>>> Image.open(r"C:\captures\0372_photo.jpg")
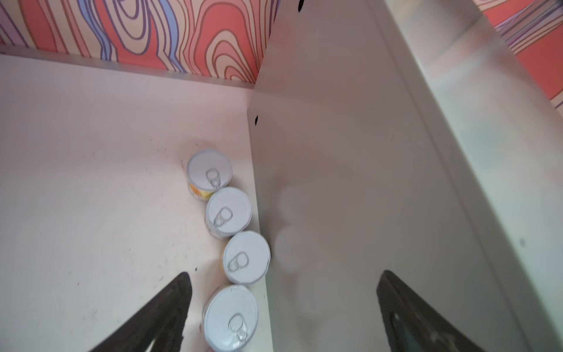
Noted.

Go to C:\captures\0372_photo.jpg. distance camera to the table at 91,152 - 13.4 in
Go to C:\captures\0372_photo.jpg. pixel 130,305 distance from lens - 11.2 in
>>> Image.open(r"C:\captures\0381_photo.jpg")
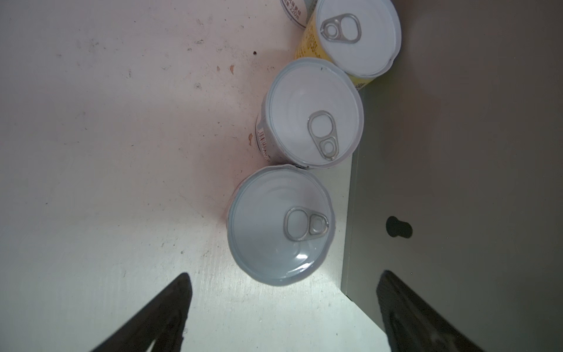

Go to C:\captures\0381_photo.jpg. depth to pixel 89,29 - 6.3 in
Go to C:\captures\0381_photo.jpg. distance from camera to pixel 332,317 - 7.9 in
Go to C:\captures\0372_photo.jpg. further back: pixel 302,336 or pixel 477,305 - Pixel 302,336
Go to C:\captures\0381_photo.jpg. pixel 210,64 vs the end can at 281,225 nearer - The end can at 281,225
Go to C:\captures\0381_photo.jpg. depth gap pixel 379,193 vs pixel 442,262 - 2.2 in
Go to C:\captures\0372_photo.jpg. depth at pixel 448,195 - 3.8 in
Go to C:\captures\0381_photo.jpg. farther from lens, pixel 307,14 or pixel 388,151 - Pixel 307,14
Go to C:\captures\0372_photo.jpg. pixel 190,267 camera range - 13.0 in
